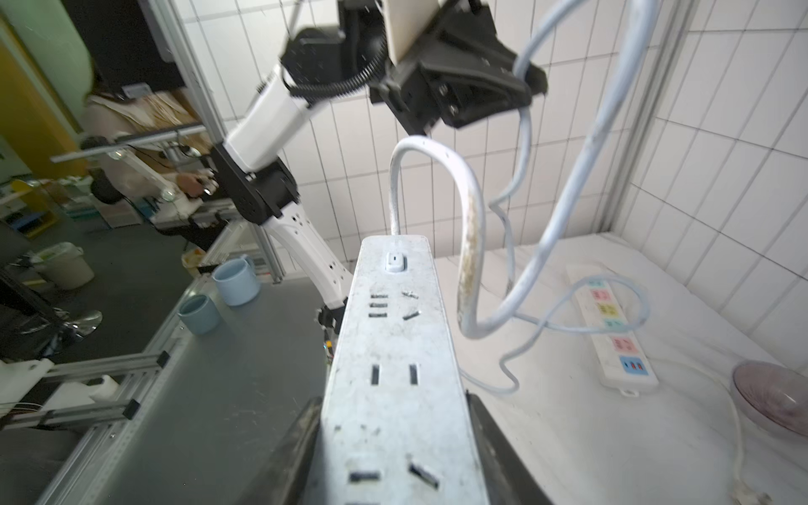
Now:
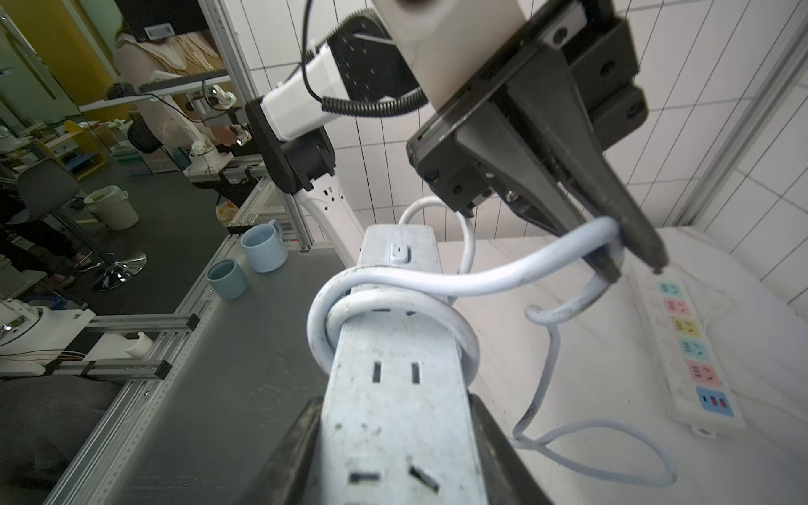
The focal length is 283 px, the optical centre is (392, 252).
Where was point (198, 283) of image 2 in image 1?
[166, 324]
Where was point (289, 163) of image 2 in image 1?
[257, 191]
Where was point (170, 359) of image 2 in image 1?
[138, 398]
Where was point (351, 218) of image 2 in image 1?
[322, 244]
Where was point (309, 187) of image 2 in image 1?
[279, 214]
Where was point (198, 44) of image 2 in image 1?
[167, 103]
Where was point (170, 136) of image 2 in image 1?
[132, 188]
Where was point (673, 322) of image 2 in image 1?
[598, 307]
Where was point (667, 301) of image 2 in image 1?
[593, 291]
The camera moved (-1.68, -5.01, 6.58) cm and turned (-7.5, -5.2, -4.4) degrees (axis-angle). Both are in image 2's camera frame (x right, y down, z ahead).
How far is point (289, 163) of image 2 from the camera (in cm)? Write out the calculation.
In image 1: (257, 191)
Lens distortion: small
With the camera's turn undone = (257, 191) rotated by (7.5, 5.2, 4.4) degrees = (289, 145)
Parallax in y = 145 − 163 = -18 px
Pixels from centre = 145 − 252 = -107 px
Depth = (focal length × move down − pixels from centre × move ahead) / parallax = (283 × (-5.01) − (-107) × 6.58) / (-18) = (-1417.83 − (-704.06)) / (-18) = -713.77 / (-18) = 39.7 cm
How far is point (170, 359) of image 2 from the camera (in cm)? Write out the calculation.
In image 1: (138, 398)
Lens distortion: small, but non-square pixels can throw off triangulation
Estimated depth ≈ 62.3 cm
